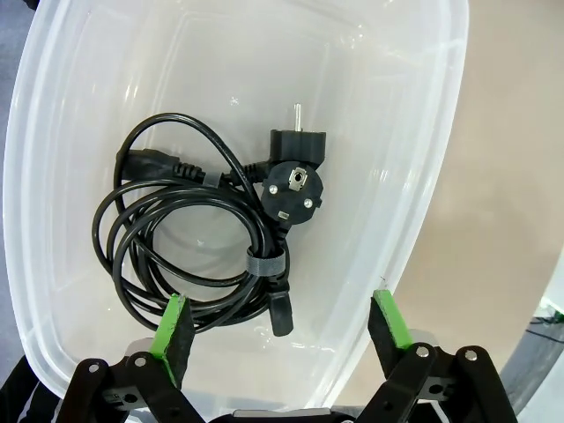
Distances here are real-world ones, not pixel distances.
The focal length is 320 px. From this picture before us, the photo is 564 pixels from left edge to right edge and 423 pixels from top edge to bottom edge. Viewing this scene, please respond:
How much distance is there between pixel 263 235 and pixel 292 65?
13.0cm

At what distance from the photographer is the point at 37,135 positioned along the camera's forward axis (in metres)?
0.134

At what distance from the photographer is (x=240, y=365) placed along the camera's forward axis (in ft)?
1.003

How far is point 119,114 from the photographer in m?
0.205

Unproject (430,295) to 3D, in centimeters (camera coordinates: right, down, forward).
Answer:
(15.6, 8.2, 30.3)

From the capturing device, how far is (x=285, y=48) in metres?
0.219

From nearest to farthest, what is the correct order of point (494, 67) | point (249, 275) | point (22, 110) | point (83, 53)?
point (22, 110), point (83, 53), point (249, 275), point (494, 67)

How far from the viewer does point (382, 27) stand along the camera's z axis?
0.223m

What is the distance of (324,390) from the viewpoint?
0.595 feet

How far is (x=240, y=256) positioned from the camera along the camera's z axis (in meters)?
0.255

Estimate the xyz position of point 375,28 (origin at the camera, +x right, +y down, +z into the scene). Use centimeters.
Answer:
(7.8, -15.4, 22.3)

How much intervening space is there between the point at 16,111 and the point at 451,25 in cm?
22.6

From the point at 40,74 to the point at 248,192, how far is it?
0.141m

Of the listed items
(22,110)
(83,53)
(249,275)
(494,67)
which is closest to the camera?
(22,110)

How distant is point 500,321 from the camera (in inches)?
13.04

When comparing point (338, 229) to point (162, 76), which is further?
point (338, 229)

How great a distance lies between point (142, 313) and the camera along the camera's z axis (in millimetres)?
260

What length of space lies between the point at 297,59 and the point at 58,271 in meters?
0.233

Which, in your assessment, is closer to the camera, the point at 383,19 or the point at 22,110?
the point at 22,110

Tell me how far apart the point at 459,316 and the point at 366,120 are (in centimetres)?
24.8

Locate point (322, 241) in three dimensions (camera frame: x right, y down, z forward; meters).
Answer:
(0.035, 0.020, 0.273)

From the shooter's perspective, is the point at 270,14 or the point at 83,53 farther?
the point at 270,14

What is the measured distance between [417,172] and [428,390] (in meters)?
0.101
